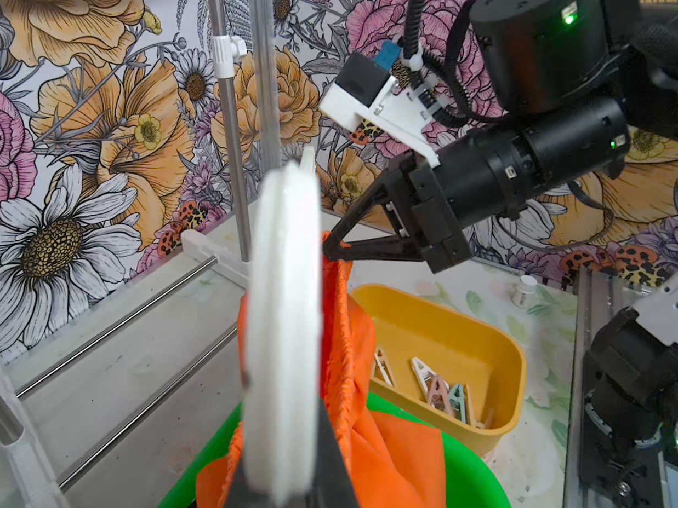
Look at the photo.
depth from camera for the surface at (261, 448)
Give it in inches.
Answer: 2.8 inches.
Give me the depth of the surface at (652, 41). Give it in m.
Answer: 0.211 metres or so.
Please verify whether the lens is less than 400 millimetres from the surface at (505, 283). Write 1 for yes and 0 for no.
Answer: 0
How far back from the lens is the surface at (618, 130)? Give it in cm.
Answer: 23.4 centimetres or so.
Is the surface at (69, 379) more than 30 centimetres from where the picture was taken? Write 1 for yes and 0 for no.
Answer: 1
